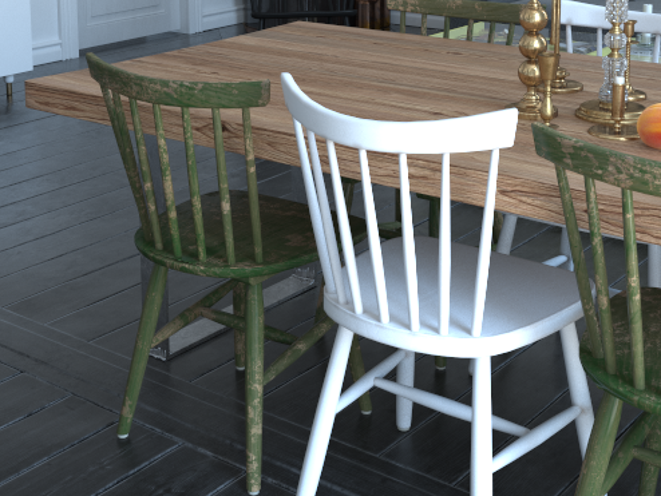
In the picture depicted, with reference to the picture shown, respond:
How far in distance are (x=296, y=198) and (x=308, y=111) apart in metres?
1.38

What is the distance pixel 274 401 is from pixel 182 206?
0.49 meters

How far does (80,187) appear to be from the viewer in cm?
422

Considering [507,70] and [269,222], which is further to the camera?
[507,70]

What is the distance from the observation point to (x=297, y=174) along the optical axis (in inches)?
130

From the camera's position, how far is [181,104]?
2153 millimetres

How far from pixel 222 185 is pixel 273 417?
2.20ft

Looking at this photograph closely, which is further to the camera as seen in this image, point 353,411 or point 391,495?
point 353,411

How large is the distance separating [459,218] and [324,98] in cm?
158

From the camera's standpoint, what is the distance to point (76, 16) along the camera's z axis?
6.43 m

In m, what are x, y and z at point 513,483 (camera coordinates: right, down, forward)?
(0.35, 0.45, 2.46)

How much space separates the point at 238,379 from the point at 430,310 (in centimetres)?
85

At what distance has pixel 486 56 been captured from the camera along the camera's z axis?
2858 mm

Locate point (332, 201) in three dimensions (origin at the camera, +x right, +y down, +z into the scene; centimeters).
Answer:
(1, -16, 410)

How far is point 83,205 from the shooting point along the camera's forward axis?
13.3 feet

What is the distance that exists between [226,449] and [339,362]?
0.44 meters

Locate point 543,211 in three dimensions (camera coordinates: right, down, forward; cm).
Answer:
(33, -6, 190)

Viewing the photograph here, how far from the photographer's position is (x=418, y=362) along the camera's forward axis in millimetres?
2948

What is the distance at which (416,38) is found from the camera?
122 inches

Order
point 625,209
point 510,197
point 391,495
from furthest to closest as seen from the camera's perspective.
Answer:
point 391,495
point 510,197
point 625,209

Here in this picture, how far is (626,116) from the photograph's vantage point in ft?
7.39

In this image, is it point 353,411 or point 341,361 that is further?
point 353,411

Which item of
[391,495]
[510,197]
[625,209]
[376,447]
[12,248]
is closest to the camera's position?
[625,209]
